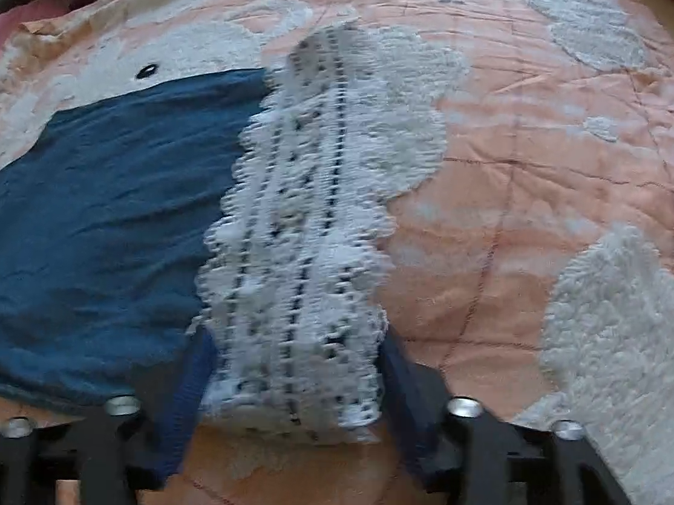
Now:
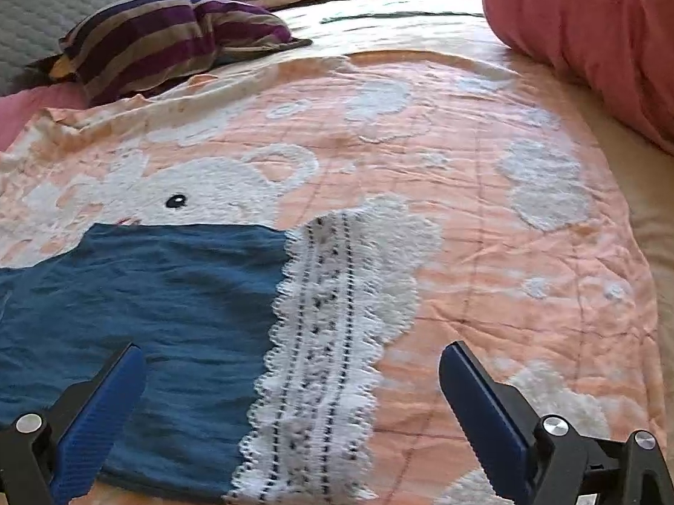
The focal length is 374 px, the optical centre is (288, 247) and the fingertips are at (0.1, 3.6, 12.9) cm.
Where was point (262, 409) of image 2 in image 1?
[215, 273]
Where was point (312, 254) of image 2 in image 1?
[297, 81]
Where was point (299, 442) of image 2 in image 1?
[261, 326]
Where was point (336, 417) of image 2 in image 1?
[309, 281]
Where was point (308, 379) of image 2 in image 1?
[279, 224]
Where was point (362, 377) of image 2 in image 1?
[355, 216]
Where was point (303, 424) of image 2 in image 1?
[268, 297]
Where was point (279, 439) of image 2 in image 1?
[234, 319]
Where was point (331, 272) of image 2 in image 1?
[316, 90]
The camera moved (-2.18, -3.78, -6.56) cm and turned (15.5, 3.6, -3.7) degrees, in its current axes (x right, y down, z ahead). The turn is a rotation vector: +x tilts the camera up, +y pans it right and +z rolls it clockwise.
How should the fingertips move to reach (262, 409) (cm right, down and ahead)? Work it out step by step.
Match in image 1: (215, 273)
Lens distortion: small
Without the rotation = (215, 273) rotated by (-15.5, -3.6, 3.7) degrees = (180, 374)
Disparity in x = 180 - 262 = -82 px
Pixels from centre = 180 - 288 = -108 px
Depth = (focal length · move right - pixels from centre · move ahead) / disparity = (374 · (-2.18) - (-108) · (-6.56)) / (-82) = (-815.32 - 708.48) / (-82) = -1523.8 / (-82) = 18.6 cm
Right of the camera ≈ -1.4 cm
Down from the camera ≈ 8.7 cm
From the fingertips = (right, down, depth) - fingertips = (-1.4, 8.7, 18.6) - (0.1, 3.6, 12.9) = (-1.5, 5.1, 5.7) cm
Is that point where the fingertips would close? no
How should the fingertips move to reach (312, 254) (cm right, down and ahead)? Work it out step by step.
Match in image 1: (297, 81)
Lens distortion: too large to triangulate
Depth ≈ 26.6 cm
Right of the camera = (x - centre x) · depth / focal length = (312 - 288) · 26.6 / 374 = 1.7 cm
Down from the camera = (y - centre y) · depth / focal length = (254 - 247) · 26.6 / 374 = 0.5 cm
From the fingertips = (right, down, depth) - fingertips = (1.7, 0.5, 26.6) - (0.1, 3.6, 12.9) = (1.6, -3.1, 13.7) cm
Is that point where the fingertips would close? no
